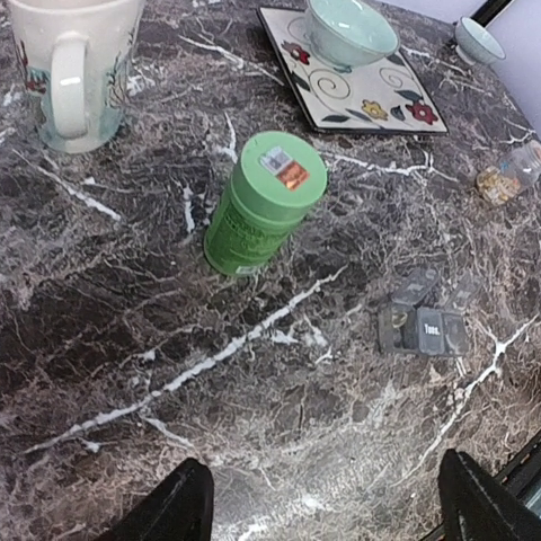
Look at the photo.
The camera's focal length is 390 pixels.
**With the gripper fingers opening to 11 cm, is the small green bottle narrow enough to fit between them?**
yep

**how far and which way, in camera directions (left/right, up/down, forward/back), is the small green bottle at [278, 179] from the cream mug at [73, 44]? Report lengths in cm. Count left and up and forward as positive.**
[-10.6, -7.0, +4.6]

